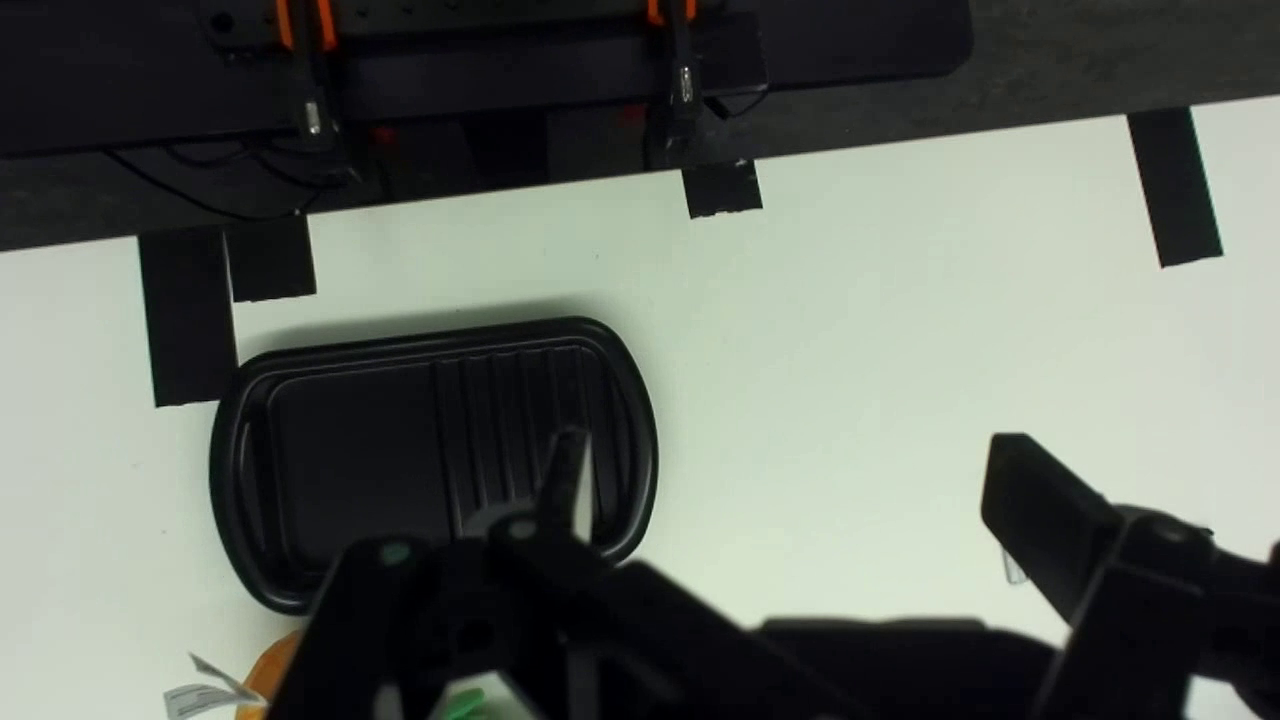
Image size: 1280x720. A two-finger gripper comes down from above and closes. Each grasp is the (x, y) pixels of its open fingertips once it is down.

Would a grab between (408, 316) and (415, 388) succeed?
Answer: Yes

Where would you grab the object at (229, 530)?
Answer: [[420, 320], [432, 381]]

